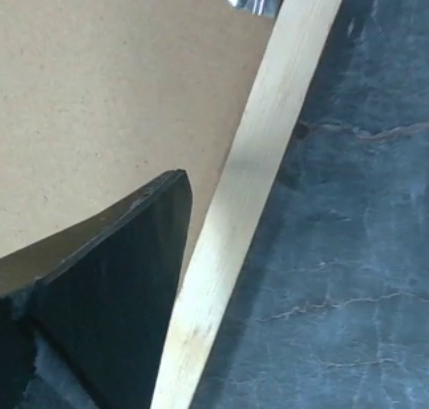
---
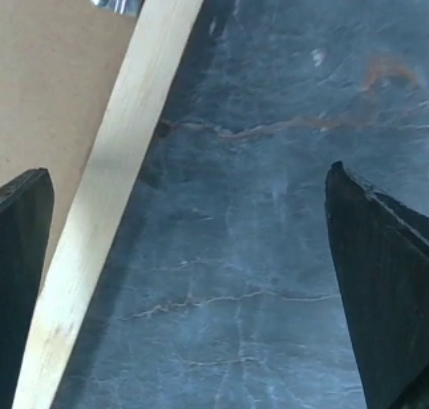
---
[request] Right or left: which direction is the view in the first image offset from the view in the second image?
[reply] left
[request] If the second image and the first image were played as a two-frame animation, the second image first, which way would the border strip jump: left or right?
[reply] right
